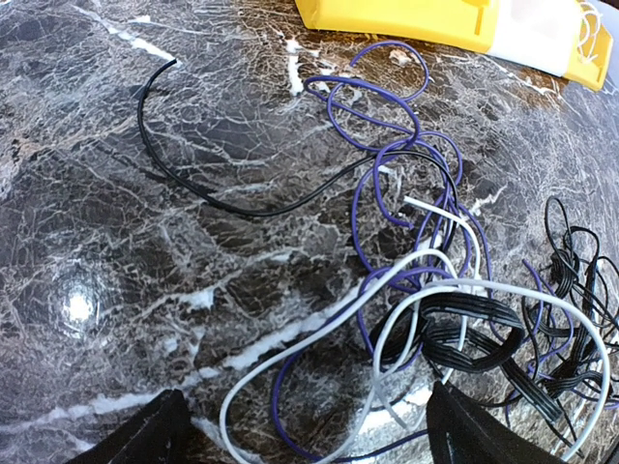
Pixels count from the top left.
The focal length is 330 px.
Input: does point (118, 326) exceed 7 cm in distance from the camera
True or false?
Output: True
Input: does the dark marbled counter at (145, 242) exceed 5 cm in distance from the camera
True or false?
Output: True
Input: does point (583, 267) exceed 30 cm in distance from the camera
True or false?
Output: False
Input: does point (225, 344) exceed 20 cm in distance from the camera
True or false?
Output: False
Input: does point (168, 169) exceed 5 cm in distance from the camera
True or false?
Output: True
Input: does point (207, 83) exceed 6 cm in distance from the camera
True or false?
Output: True
